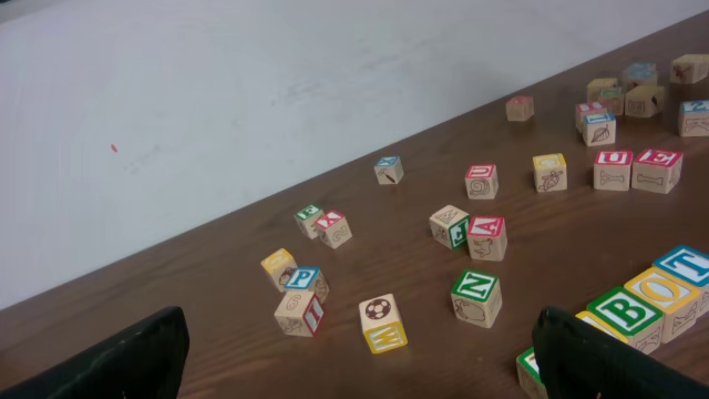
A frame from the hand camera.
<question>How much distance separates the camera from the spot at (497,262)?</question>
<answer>~33.1 cm.</answer>
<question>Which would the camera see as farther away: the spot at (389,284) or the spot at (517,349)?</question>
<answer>The spot at (389,284).</answer>
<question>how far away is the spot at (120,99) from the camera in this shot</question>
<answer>~50.6 cm.</answer>
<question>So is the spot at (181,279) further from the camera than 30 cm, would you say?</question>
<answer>Yes.</answer>
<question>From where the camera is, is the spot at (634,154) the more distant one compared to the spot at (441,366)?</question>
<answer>Yes.</answer>
